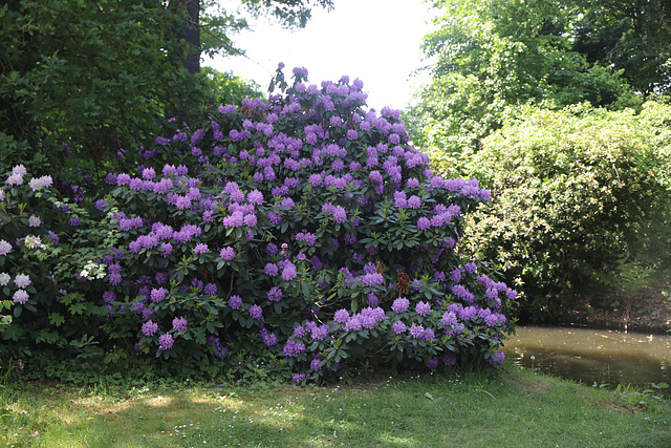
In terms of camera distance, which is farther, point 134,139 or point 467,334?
point 134,139

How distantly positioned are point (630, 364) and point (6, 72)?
8589 mm

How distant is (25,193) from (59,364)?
156 centimetres

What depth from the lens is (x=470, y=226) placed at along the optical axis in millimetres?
11445

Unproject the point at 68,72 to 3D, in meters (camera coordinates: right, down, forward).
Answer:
(-2.75, -1.56, 5.40)

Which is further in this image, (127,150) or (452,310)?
(127,150)

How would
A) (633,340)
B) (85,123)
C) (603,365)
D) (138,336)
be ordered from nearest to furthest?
(138,336)
(85,123)
(603,365)
(633,340)

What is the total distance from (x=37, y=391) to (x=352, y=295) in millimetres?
2797

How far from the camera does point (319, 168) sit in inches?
235

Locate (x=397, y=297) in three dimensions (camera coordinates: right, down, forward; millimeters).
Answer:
(645, 759, 5418)

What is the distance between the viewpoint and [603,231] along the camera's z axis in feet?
33.7

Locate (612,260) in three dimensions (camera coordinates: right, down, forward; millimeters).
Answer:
(6225, 824, 11758)

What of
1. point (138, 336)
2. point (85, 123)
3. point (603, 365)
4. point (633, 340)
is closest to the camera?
point (138, 336)

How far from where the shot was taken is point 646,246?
11.8 meters

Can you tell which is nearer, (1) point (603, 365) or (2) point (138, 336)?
(2) point (138, 336)

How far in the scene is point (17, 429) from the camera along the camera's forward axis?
3453 millimetres

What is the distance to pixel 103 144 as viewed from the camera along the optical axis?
6164 millimetres

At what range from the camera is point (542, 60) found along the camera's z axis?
61.6ft

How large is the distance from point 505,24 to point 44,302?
18.6m

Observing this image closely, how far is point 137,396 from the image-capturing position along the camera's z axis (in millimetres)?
4391

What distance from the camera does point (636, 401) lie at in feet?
16.2

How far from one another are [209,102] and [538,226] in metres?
7.03

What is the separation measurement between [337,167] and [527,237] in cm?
631
